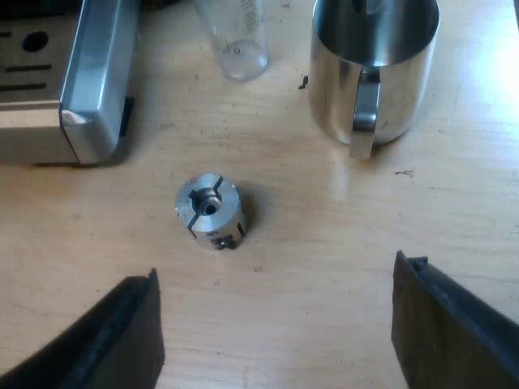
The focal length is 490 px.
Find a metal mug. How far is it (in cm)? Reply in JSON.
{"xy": [371, 44], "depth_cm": 34.3}
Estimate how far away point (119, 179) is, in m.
0.367
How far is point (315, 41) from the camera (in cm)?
29.3
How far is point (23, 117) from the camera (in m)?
0.326
